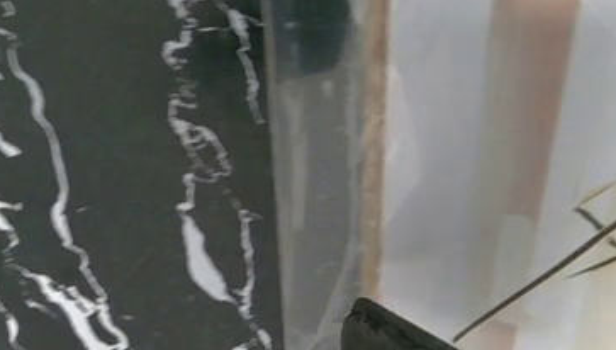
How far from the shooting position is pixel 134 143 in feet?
0.570

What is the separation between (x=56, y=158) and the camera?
0.185 meters

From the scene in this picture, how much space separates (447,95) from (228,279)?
77mm

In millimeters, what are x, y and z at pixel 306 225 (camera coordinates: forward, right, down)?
(169, -1, 11)

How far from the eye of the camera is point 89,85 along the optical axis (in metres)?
0.168

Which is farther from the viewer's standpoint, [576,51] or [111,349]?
[111,349]

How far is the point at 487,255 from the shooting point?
0.509ft

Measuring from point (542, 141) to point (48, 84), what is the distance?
4.31 inches

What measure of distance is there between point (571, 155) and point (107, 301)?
133mm

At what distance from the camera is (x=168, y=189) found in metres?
0.178

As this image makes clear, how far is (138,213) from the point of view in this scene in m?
0.186

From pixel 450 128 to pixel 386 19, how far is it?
2.4cm

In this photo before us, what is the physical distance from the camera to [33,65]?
171 millimetres

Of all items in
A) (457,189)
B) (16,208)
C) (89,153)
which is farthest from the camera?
(16,208)

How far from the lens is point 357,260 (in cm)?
16.9

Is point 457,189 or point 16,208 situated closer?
point 457,189

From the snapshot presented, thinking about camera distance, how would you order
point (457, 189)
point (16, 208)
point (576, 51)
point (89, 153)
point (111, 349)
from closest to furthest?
point (576, 51), point (457, 189), point (89, 153), point (16, 208), point (111, 349)

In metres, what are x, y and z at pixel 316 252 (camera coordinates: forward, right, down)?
(0.173, 0.001, 0.018)

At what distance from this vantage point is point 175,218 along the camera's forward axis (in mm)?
183

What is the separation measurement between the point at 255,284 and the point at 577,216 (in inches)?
3.01

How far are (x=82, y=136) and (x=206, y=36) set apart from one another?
0.157ft

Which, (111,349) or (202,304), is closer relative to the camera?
(202,304)

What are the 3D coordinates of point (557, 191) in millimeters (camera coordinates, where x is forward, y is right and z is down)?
(143, 43, 3)
